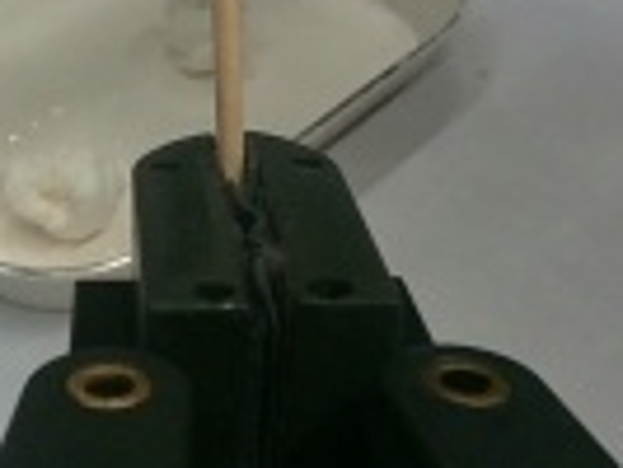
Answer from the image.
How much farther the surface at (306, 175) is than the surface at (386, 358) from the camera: 2.0 centimetres.
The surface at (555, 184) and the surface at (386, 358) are 16.7 centimetres apart.
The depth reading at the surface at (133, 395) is 7.2 centimetres.
